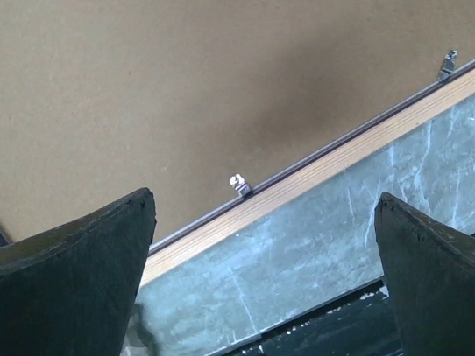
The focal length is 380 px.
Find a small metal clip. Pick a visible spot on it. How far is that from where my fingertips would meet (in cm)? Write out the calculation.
Where the fingertips would meet: at (264, 198), depth ≈ 14.9 cm
Small metal clip: at (447, 66), depth ≈ 25.7 cm
Ahead = object depth − fingertip depth = 25.7 − 14.9 = 10.8 cm
Right of the fingertips ≈ 12.0 cm
Down from the fingertips ≈ -7.7 cm
Total distance = √(ahead² + right² + down²) = √(10.8² + 12.0² + (-7.7)²) = 17.9 cm
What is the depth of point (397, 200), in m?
0.130
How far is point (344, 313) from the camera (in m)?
0.299
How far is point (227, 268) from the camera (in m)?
0.282
